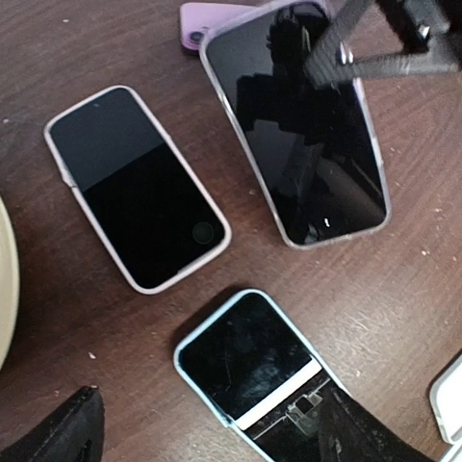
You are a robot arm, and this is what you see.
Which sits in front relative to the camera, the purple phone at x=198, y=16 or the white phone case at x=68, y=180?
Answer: It looks like the white phone case is nearer.
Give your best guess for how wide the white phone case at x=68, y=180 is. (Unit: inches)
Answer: I'd say 3.0 in.
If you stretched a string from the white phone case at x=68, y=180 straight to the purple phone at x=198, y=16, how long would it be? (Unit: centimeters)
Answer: Somewhere around 19.5 cm.
